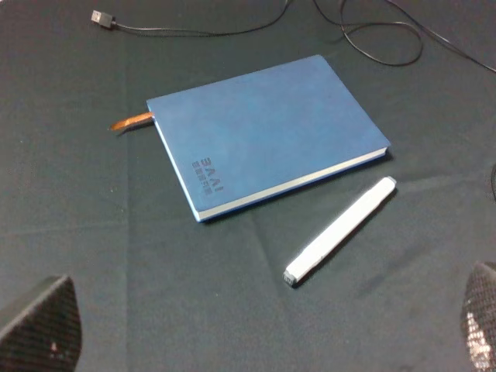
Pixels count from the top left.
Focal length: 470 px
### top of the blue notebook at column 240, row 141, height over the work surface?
22 mm

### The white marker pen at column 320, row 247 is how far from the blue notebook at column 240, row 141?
131 mm

